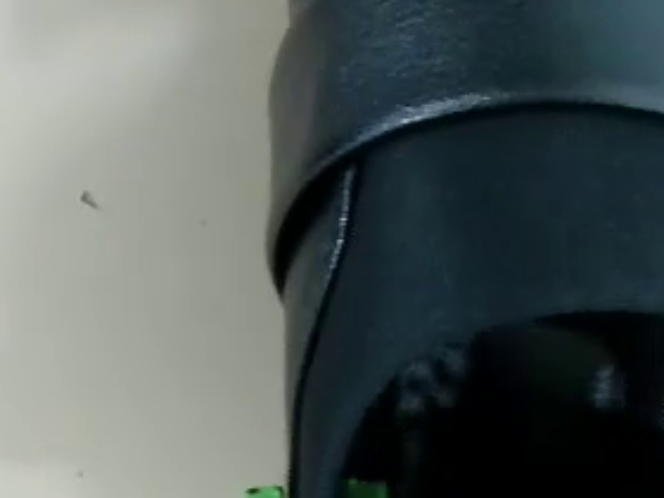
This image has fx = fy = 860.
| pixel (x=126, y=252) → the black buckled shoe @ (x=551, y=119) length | 11.0 cm. |
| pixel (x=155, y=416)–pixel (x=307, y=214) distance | 10.3 cm. |
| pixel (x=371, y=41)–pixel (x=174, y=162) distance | 8.5 cm. |
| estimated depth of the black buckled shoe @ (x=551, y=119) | 7.9 cm. |
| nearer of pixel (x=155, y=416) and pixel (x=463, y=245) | Pixel (x=463, y=245). |
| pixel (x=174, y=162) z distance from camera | 16.5 cm. |
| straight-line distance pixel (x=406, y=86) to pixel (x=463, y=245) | 1.7 cm. |
